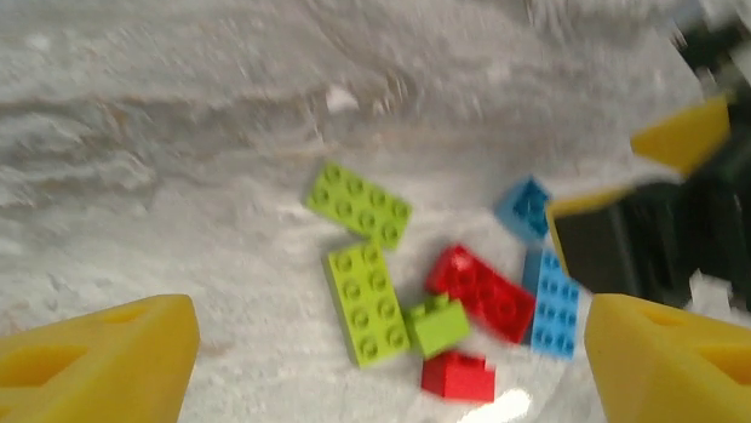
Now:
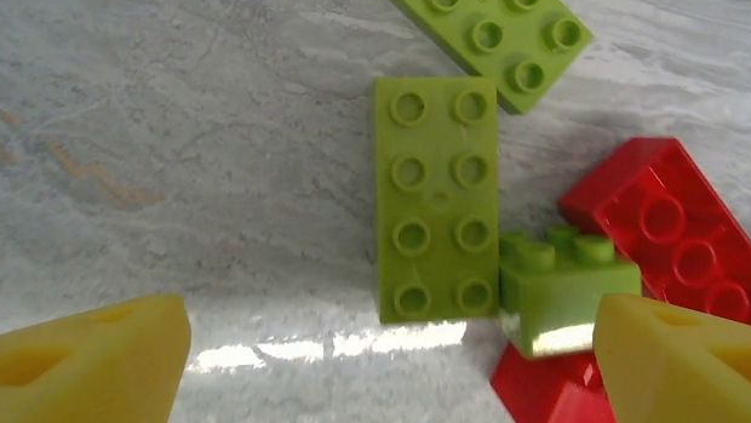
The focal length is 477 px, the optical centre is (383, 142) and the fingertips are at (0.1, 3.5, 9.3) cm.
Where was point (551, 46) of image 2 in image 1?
[397, 218]
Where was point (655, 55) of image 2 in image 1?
[445, 205]
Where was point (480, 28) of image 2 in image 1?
[365, 218]
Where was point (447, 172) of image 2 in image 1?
[369, 286]
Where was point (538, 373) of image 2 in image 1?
[434, 365]
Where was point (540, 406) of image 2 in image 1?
[439, 381]
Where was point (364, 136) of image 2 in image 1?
[325, 281]
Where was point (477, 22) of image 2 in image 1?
[363, 215]
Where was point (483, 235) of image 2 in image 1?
[393, 310]
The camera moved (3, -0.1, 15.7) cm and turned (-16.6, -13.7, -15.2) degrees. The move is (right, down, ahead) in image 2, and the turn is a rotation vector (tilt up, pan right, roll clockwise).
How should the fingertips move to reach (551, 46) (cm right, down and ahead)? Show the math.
Match in image 1: (397, 218)
Lens distortion: small
Without the rotation = (397, 218) rotated by (16.6, 13.7, 15.2) degrees = (511, 97)
Disparity in y = 97 - 46 = 51 px
Pixels from centre = 97 - 142 = -45 px
Depth = (focal length × move down - pixels from centre × move ahead) / disparity = (477 × (-0.1) - (-45) × 15.7) / 51 = (-47.7 - (-706.5)) / 51 = 658.8 / 51 = 12.9 cm
Right of the camera = (x - centre x) × depth / focal length = (551 - 383) × 12.9 / 477 = 4.5 cm
Down from the camera = (y - centre y) × depth / focal length = (46 - 142) × 12.9 / 477 = -2.6 cm
From the fingertips = (right, down, depth) - fingertips = (4.5, -2.6, 12.9) - (0.1, 3.5, 9.3) = (4.4, -6.1, 3.6) cm
Between the fingers? no
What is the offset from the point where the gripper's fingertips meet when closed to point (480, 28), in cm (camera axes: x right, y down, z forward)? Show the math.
Match in image 1: (365, 218)
Lens distortion: small
Without the rotation = (365, 218) rotated by (16.6, 13.7, 15.2) degrees = (479, 88)
Disparity in y = 88 - 28 = 60 px
Pixels from centre = 88 - 142 = -54 px
Depth = (focal length × move down - pixels from centre × move ahead) / disparity = (477 × (-0.1) - (-54) × 15.7) / 60 = (-47.7 - (-847.8)) / 60 = 800.1 / 60 = 13.3 cm
Right of the camera = (x - centre x) × depth / focal length = (480 - 383) × 13.3 / 477 = 2.7 cm
Down from the camera = (y - centre y) × depth / focal length = (28 - 142) × 13.3 / 477 = -3.2 cm
From the fingertips = (right, down, depth) - fingertips = (2.7, -3.2, 13.3) - (0.1, 3.5, 9.3) = (2.6, -6.7, 4.0) cm
Between the fingers? no
